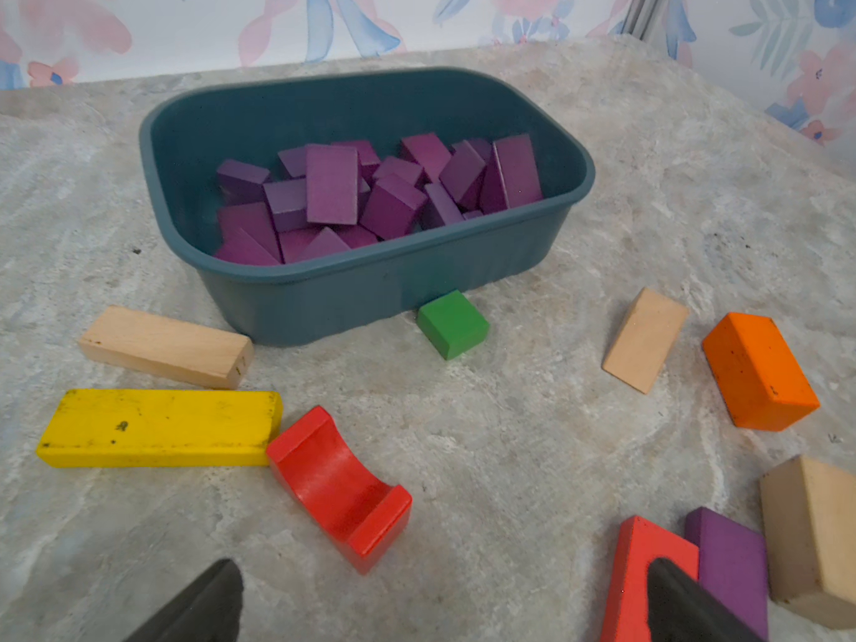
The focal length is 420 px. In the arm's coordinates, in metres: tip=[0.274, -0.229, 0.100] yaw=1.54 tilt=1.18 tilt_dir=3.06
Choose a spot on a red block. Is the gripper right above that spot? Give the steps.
Red block: at (361, 510)
Where the gripper would land: (419, 631)
Offset right in the image ≈ -0.026 m
Offset up in the image ≈ 0.037 m
Image right, in the arm's axes = (cos(yaw), sin(yaw)) = (cos(1.54), sin(1.54)) = (0.031, 1.000)
Image up, in the arm's axes = (-sin(yaw), cos(yaw)) = (-1.000, 0.031)
Move = offset right * image right + offset up * image up = -0.026 * (0.031, 1.000) + 0.037 * (-1.000, 0.031) = (-0.038, -0.025) m
Goal = tip + move = (0.274, -0.229) + (-0.038, -0.025) = (0.236, -0.254) m
Length of the move = sqrt((-0.038)^2 + (-0.025)^2) = 0.045 m
Lined up (within 0.02 m)? 0.045 >= 0.02, so no
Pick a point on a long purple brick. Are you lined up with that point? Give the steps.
Long purple brick: at (734, 575)
Where the gripper would land: (419, 631)
Offset right in the image ≈ 0.131 m
Offset up in the image ≈ 0.018 m
Image right, in the arm's axes = (cos(yaw), sin(yaw)) = (cos(1.54), sin(1.54)) = (0.031, 1.000)
Image up, in the arm's axes = (-sin(yaw), cos(yaw)) = (-1.000, 0.031)
Move = offset right * image right + offset up * image up = 0.131 * (0.031, 1.000) + 0.018 * (-1.000, 0.031) = (-0.014, 0.132) m
Goal = tip + move = (0.274, -0.229) + (-0.014, 0.132) = (0.260, -0.097) m
Length of the move = sqrt((-0.014)^2 + 0.132^2) = 0.133 m
Lined up (within 0.02 m)? 0.133 >= 0.02, so no
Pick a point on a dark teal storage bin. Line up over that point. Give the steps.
Dark teal storage bin: at (290, 305)
Where the gripper would land: (419, 631)
Offset right in the image ≈ -0.067 m
Offset up in the image ≈ 0.113 m
Image right, in the arm's axes = (cos(yaw), sin(yaw)) = (cos(1.54), sin(1.54)) = (0.031, 1.000)
Image up, in the arm's axes = (-sin(yaw), cos(yaw)) = (-1.000, 0.031)
Move = offset right * image right + offset up * image up = -0.067 * (0.031, 1.000) + 0.113 * (-1.000, 0.031) = (-0.115, -0.063) m
Goal = tip + move = (0.274, -0.229) + (-0.115, -0.063) = (0.159, -0.292) m
Length of the move = sqrt((-0.115)^2 + (-0.063)^2) = 0.131 m
Lined up before moving (within 0.02 m)? 0.131 >= 0.02, so no
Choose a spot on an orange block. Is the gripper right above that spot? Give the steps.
Orange block: at (763, 385)
Where the gripper would land: (419, 631)
Offset right in the image ≈ 0.177 m
Offset up in the image ≈ 0.100 m
Image right, in the arm's axes = (cos(yaw), sin(yaw)) = (cos(1.54), sin(1.54)) = (0.031, 1.000)
Image up, in the arm's axes = (-sin(yaw), cos(yaw)) = (-1.000, 0.031)
Move = offset right * image right + offset up * image up = 0.177 * (0.031, 1.000) + 0.100 * (-1.000, 0.031) = (-0.095, 0.180) m
Goal = tip + move = (0.274, -0.229) + (-0.095, 0.180) = (0.179, -0.049) m
Length of the move = sqrt((-0.095)^2 + 0.180^2) = 0.204 m
Lined up (within 0.02 m)? 0.204 >= 0.02, so no
